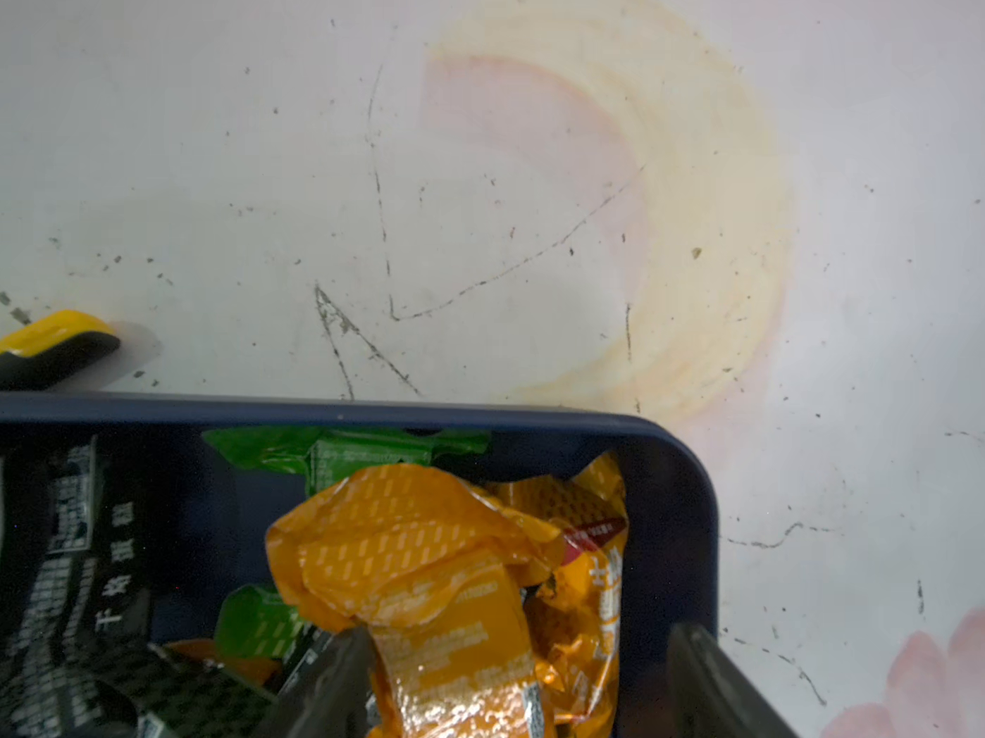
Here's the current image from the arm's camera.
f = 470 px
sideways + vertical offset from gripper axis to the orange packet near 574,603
1.5cm right / 2.4cm down
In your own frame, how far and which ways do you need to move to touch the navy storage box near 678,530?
4.1cm right / 0.1cm up / 3.1cm forward
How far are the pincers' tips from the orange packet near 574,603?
4.3cm
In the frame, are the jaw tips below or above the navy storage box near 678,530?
below
